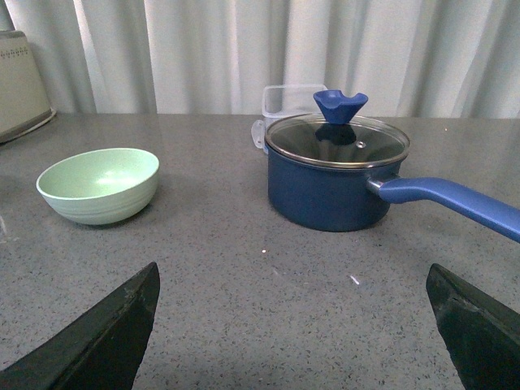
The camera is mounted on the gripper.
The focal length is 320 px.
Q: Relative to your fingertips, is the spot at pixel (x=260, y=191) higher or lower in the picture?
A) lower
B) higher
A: B
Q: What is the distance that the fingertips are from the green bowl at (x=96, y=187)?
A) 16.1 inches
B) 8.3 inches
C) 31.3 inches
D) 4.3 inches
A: A
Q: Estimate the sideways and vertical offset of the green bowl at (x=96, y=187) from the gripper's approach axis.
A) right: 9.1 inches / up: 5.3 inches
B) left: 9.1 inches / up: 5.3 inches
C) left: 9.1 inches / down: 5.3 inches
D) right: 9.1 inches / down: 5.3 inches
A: C
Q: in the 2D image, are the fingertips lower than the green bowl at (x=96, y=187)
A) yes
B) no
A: A
